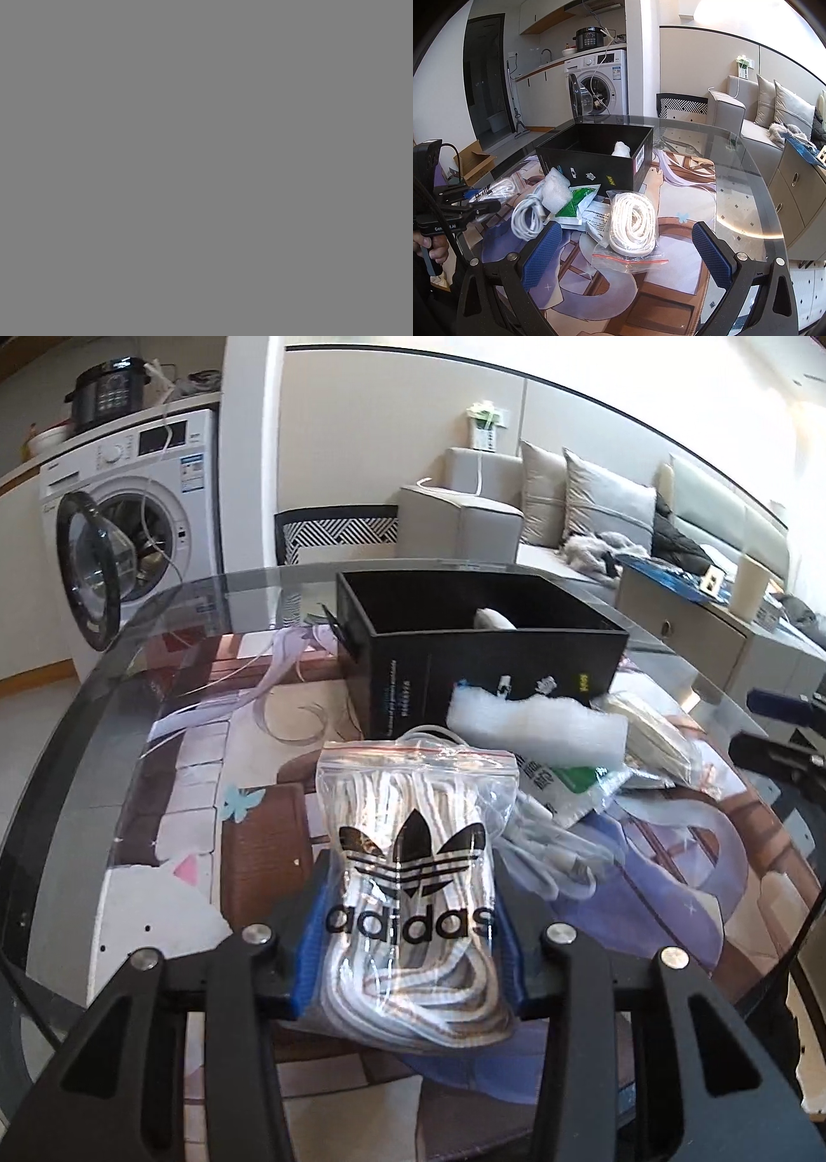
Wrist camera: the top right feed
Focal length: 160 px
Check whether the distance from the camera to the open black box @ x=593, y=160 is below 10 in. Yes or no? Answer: Yes.
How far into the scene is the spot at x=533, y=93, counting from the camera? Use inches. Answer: 62.6 in.
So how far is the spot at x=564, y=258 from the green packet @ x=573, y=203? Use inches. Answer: 2.8 in.
